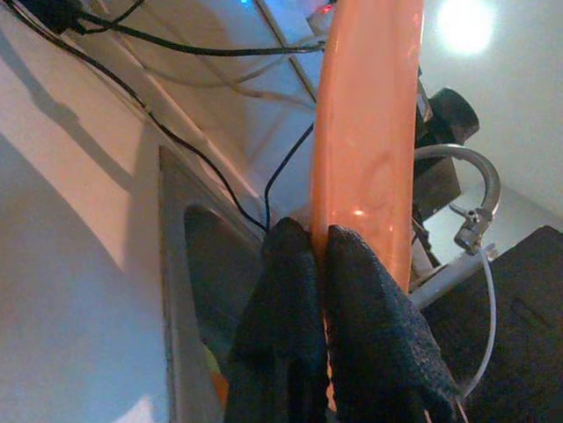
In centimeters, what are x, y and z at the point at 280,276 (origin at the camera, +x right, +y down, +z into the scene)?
(-0.1, 1.3, 7.3)

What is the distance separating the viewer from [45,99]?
25.2 centimetres

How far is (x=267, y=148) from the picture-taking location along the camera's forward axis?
22.32 inches

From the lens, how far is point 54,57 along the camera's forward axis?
311 millimetres

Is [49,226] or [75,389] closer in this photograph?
[75,389]

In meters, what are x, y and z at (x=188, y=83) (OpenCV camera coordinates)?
(-0.124, -0.170, 0.462)

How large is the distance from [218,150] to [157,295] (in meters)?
0.340

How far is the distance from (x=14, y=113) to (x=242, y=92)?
322mm

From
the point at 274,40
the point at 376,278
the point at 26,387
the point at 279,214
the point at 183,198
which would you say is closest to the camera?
the point at 376,278

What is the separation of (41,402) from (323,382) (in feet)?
0.372

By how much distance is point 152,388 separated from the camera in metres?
0.164

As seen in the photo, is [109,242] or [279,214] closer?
[109,242]

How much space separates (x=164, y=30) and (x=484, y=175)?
42.9 cm

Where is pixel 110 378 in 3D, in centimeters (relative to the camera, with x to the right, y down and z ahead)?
(-7.3, 7.0, 14.9)

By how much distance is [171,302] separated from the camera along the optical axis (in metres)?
0.222

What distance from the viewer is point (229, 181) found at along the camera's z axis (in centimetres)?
54.8

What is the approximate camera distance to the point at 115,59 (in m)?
0.401

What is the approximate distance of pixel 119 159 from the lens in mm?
292

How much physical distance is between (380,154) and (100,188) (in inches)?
7.31

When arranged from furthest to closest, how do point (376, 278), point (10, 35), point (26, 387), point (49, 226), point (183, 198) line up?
1. point (183, 198)
2. point (10, 35)
3. point (49, 226)
4. point (26, 387)
5. point (376, 278)

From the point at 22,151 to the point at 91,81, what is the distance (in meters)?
0.190

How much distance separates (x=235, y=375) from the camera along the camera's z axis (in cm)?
6.3
